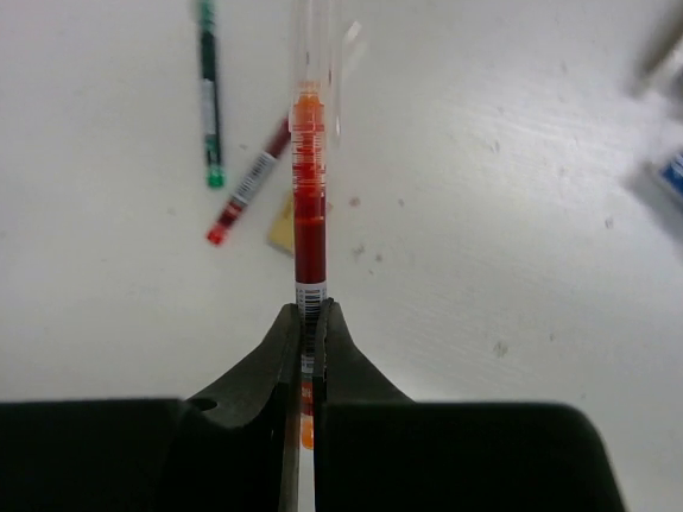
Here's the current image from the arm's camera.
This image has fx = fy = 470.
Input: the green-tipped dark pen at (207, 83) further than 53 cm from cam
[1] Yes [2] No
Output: 2
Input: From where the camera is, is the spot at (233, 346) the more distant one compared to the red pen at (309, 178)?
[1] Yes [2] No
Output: 1
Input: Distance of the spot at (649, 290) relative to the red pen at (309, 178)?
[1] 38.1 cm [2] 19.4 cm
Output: 2
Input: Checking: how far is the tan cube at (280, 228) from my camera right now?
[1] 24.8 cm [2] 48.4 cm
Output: 1
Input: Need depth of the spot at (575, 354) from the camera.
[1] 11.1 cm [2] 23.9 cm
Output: 2
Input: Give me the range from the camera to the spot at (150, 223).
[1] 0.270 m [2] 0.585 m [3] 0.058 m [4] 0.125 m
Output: 1
